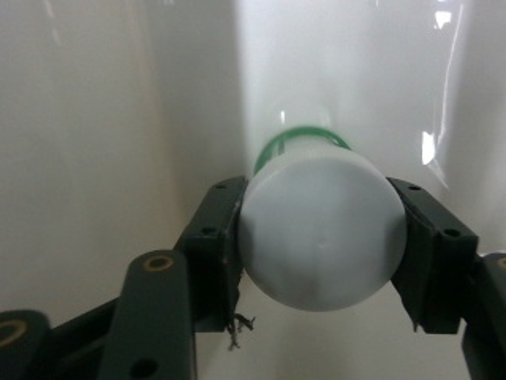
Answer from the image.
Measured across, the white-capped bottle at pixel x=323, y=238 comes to 4.1 cm.
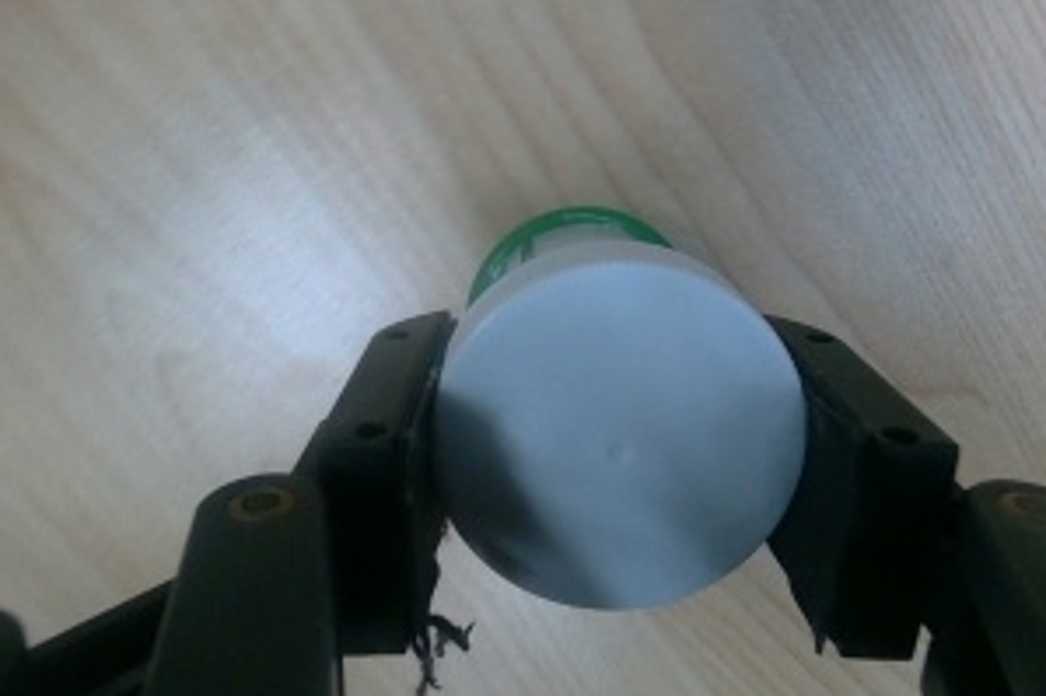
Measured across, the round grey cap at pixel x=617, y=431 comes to 4.0 cm.
